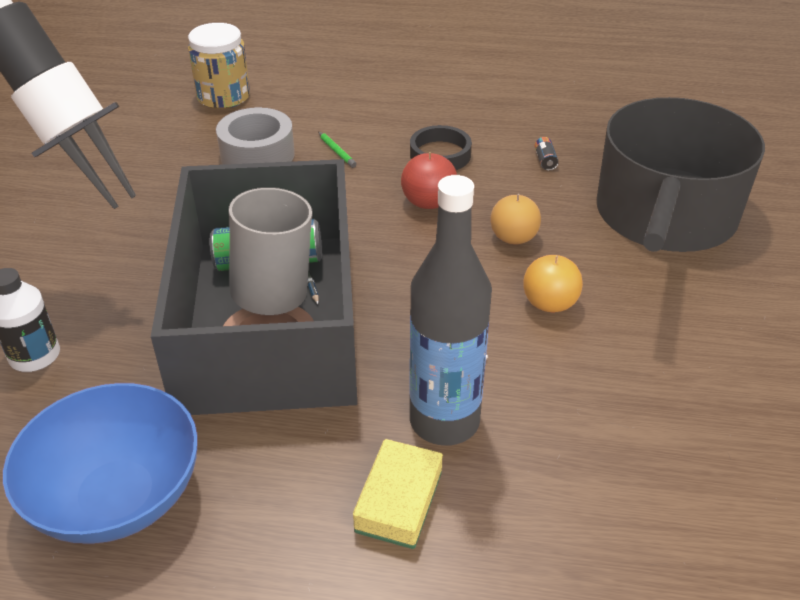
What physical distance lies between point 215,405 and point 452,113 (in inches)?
26.98

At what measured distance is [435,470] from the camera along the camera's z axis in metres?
0.87

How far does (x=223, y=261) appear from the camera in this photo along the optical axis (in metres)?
1.10

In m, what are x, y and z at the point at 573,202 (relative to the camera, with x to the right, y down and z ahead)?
(0.242, -0.136, 1.247)

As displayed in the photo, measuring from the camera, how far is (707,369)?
1.01m

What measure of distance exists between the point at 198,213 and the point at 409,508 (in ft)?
1.66

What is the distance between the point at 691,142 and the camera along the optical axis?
4.152 feet

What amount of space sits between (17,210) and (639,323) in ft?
2.77

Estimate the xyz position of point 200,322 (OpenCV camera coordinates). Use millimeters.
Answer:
(-238, 27, 1064)

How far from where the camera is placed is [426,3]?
5.680ft

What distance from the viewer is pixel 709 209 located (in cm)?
112.0

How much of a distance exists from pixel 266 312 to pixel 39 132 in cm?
30.9

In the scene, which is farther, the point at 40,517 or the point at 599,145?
the point at 599,145

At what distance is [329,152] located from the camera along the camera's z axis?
4.404ft

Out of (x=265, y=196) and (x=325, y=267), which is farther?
(x=325, y=267)

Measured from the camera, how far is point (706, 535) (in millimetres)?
850

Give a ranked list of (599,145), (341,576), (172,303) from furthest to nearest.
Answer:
(599,145) → (172,303) → (341,576)
